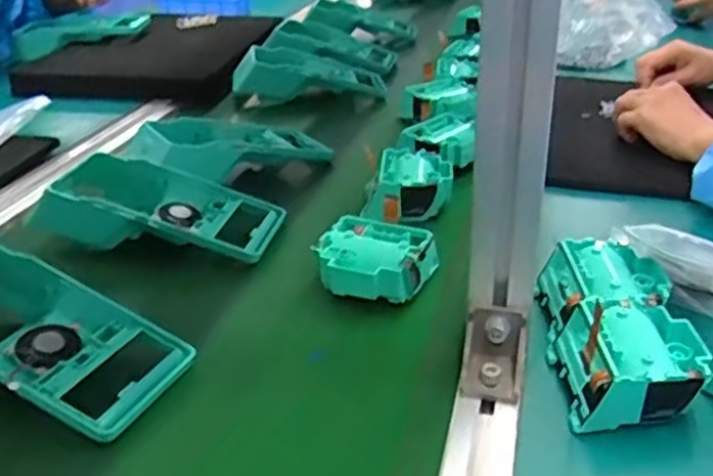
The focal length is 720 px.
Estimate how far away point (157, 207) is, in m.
0.561
